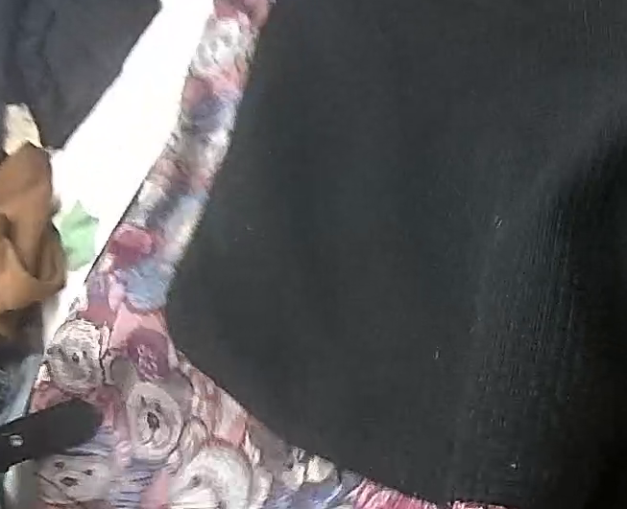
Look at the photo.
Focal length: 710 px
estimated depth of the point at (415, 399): 21.1 cm
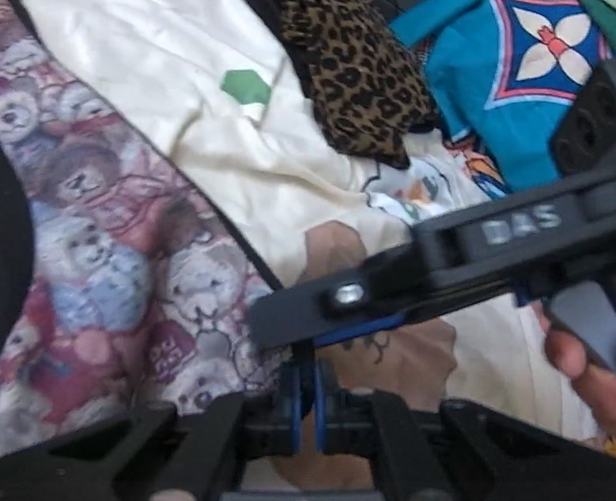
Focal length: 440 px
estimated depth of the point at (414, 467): 6.6 cm
